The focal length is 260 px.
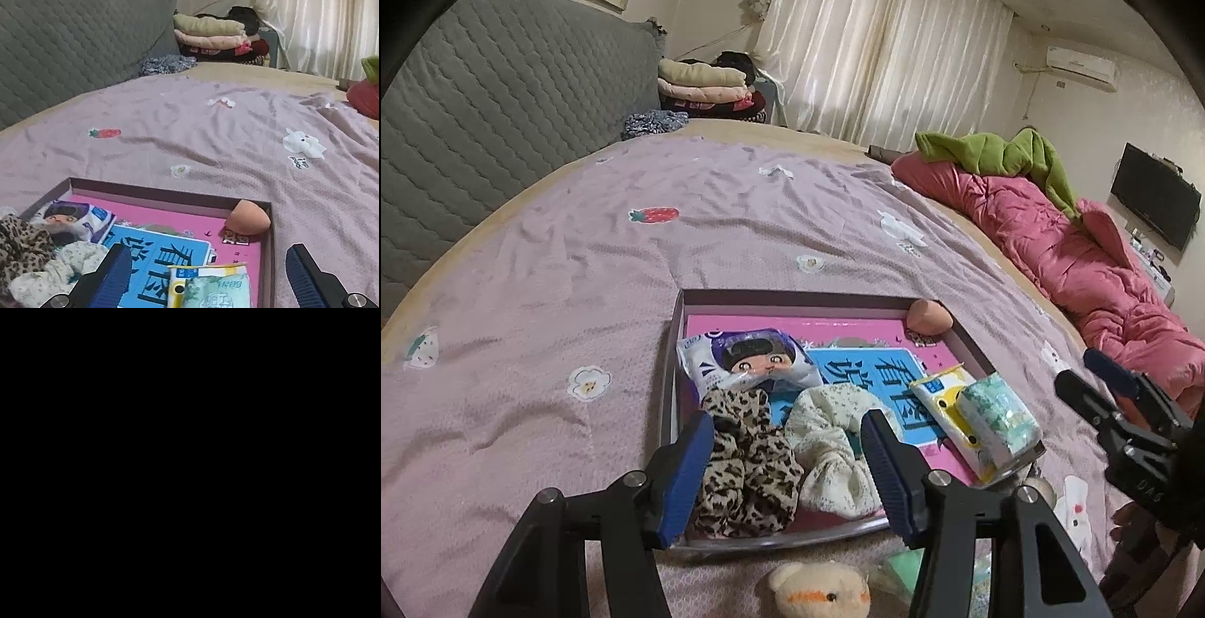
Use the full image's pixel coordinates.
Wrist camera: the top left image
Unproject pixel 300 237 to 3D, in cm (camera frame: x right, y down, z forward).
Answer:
(13.1, 9.7, 28.1)

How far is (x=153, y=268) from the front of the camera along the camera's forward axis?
250 mm

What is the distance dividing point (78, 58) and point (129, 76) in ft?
1.168

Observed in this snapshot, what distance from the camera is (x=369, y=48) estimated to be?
6.697 feet

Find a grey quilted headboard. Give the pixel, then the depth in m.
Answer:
(3, 48), 0.606 m

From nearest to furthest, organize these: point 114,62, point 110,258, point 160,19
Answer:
point 110,258
point 114,62
point 160,19

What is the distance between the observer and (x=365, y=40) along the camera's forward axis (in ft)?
6.641

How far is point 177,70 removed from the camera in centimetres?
138.4

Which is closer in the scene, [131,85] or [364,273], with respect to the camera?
[364,273]

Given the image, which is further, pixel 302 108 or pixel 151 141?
pixel 302 108

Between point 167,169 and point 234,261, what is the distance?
21.2 cm

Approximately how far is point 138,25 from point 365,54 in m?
2.196

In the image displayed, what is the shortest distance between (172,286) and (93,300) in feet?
0.518

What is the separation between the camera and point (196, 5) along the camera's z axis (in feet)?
8.028

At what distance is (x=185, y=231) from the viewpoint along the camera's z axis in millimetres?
306

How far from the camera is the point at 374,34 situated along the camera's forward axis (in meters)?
1.957

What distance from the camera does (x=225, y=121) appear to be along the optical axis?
614mm

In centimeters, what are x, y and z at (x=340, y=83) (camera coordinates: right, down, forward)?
(77.7, -38.7, 118.1)
